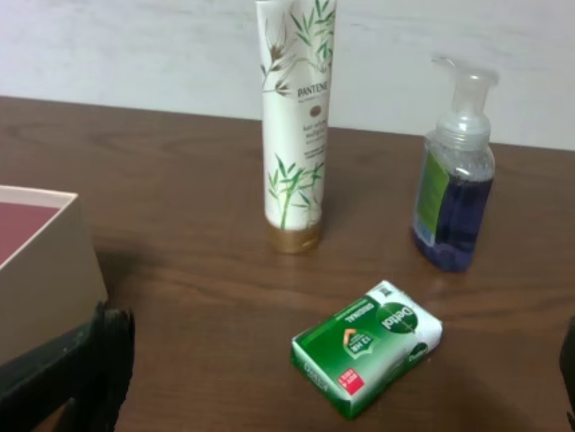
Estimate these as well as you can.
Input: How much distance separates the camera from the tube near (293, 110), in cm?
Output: The depth is 31.3 cm.
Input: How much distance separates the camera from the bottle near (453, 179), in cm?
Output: The depth is 33.1 cm.
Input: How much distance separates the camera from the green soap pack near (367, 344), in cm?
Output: The depth is 26.5 cm.
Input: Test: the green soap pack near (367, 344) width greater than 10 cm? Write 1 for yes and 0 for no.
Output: 0
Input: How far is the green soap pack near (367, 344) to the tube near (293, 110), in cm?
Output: I get 16.7 cm.
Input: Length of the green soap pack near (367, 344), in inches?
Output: I'd put the green soap pack near (367, 344) at 3.4 in.
